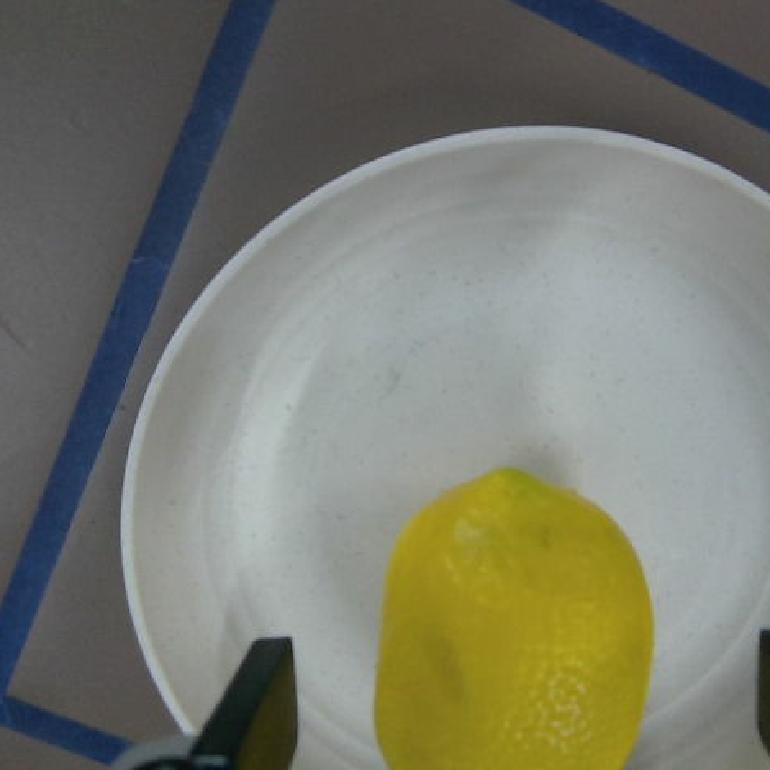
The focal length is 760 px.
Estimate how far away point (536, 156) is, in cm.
17.3
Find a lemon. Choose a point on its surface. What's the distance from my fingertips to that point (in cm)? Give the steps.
Where the fingertips would meet: at (521, 651), depth ≈ 16.0 cm
Lemon: at (515, 639), depth ≈ 14.8 cm
Ahead = object depth − fingertip depth = 14.8 − 16.0 = -1.2 cm
Right of the fingertips ≈ -0.2 cm
Down from the fingertips ≈ -0.6 cm
Distance = √(ahead² + right² + down²) = √((-1.2)² + (-0.2)² + (-0.6)²) = 1.4 cm
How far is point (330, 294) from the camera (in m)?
0.192
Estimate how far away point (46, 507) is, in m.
0.207
